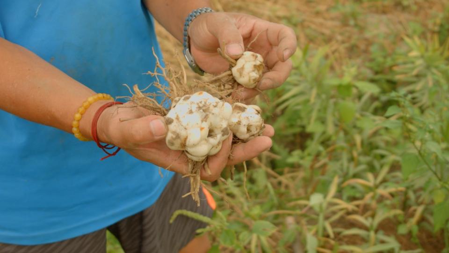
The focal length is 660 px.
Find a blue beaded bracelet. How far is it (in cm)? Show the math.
Position in the image: (186, 38)
Edge pixels: (190, 67), (195, 9)
Size in pixels = √((195 − 190)² + (67 − 9)²) = 58 px
Real size ≈ 6.8 cm
Depth = focal length × real size / size in pixels = 660 × 6.8 / 58 = 77.4 cm
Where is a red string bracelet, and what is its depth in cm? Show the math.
Position in the image: (95, 131)
Edge pixels: (102, 105), (105, 159)
Size in pixels = √((105 − 102)² + (159 − 105)²) = 54 px
Real size ≈ 4.9 cm
Depth = focal length × real size / size in pixels = 660 × 4.9 / 54 = 59.9 cm
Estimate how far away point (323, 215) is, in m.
1.03
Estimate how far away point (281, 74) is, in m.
0.74
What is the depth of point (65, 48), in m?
0.67
